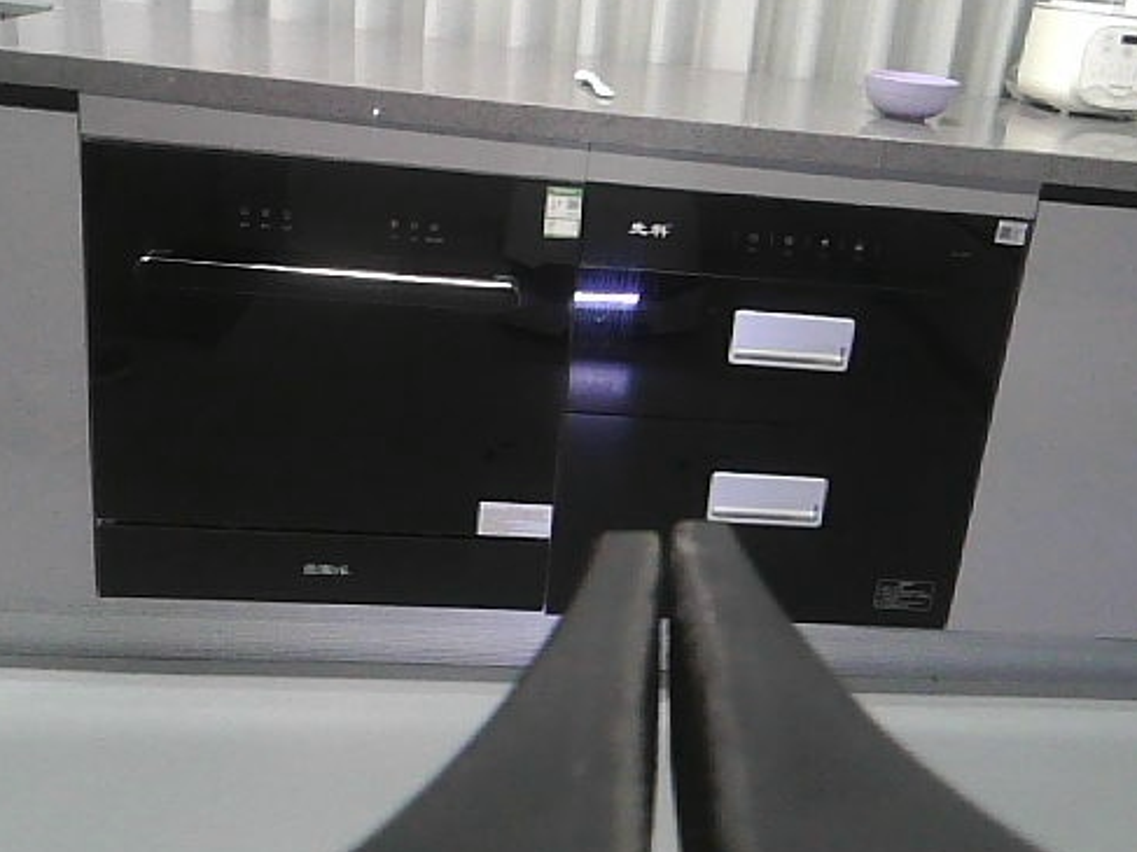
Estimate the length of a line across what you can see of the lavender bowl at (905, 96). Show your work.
True size ≈ 11.6 cm
Edges: (868, 92), (953, 102)
Apparent size = √((953 - 868)² + (102 - 92)²) = 86 px
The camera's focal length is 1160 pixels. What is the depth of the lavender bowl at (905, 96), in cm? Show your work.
Depth = focal length · true size / apparent size = 1160 · 11.6 / 86 = 156.5 cm
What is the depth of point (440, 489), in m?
1.52
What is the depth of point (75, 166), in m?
1.33
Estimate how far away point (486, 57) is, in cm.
174.2
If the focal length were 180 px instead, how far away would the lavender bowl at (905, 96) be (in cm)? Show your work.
Depth = focal length · true size / apparent size = 180 · 11.6 / 86 = 24.3 cm
